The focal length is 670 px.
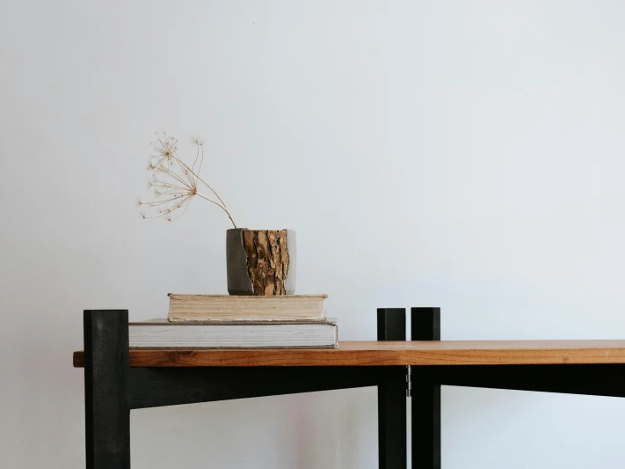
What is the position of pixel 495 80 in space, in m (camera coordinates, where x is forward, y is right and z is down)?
(1.49, 0.41, -0.34)

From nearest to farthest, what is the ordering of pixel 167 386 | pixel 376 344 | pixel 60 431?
1. pixel 167 386
2. pixel 376 344
3. pixel 60 431

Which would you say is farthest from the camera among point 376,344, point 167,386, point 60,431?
point 60,431

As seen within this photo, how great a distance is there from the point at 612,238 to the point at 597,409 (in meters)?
0.38

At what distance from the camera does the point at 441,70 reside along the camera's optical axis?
1.48 metres

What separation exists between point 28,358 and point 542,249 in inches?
42.7

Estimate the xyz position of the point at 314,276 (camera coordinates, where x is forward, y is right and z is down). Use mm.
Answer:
(1400, 4, 88)

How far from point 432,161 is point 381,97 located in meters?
0.18

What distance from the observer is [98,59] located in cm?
137

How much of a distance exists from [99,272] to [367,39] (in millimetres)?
749

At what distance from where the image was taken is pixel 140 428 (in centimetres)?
133

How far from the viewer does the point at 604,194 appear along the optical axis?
1.49 metres

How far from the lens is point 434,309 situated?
120 cm

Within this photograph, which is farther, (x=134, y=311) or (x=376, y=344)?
(x=134, y=311)

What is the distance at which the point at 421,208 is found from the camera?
1.44m

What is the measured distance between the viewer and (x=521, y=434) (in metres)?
1.45

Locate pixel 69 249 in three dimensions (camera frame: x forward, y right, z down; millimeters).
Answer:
(1333, -482, 30)

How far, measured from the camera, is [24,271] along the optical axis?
1.32m

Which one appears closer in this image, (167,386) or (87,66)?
(167,386)

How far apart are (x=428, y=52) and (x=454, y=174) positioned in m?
0.28

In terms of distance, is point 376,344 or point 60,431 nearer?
point 376,344

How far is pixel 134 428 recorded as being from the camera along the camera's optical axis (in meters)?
1.33

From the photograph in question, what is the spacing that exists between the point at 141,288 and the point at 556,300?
88 centimetres
